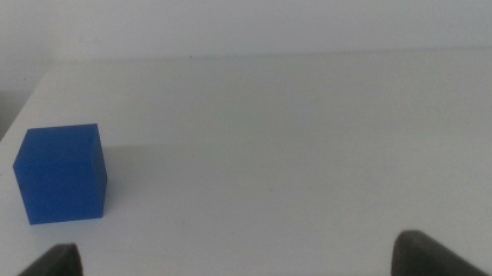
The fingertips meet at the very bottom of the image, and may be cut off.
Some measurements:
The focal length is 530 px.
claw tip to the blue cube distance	27.2 cm
